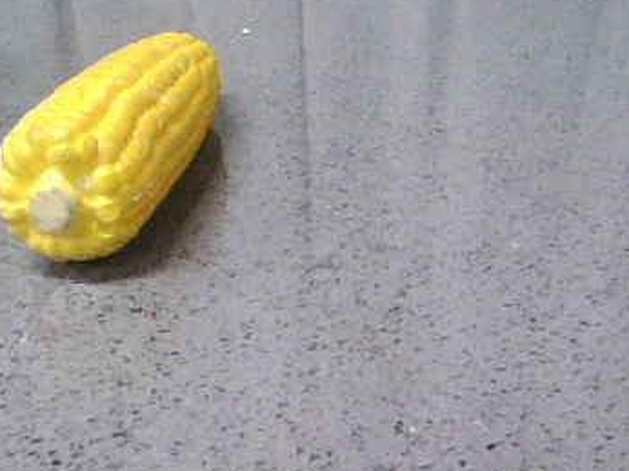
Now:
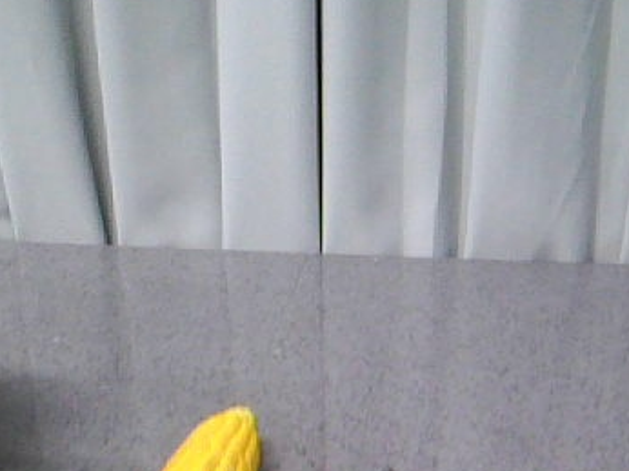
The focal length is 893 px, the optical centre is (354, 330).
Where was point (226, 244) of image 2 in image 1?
out of view
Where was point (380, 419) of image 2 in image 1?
[367, 79]
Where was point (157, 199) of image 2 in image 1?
out of view
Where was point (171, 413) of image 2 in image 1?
hidden
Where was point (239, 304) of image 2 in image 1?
out of view
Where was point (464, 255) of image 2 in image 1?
out of view
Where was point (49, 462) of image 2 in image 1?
out of view
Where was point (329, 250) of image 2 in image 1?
out of view
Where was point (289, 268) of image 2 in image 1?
out of view
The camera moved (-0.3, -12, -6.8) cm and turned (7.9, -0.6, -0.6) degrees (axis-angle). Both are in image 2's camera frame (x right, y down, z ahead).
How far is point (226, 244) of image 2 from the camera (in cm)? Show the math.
Match in image 1: out of view, so can't triangulate
Estimated depth ≈ 82.1 cm
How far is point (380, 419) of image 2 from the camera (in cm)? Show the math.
Match in image 1: (367, 79)
Lens distortion: small
With the camera's turn undone = (367, 79) rotated by (-7.9, 0.6, 0.6) degrees = (378, 208)
Shift in y = 208 - 419 = -211 px
Pixels from centre = 208 - 330 = -122 px
Depth = (focal length · move down - pixels from centre · move ahead) / shift = (893 · (-12) - (-122) · (-6.8)) / (-211) = (-10716 - 829.6) / (-211) = -11545.6 / (-211) = 54.7 cm
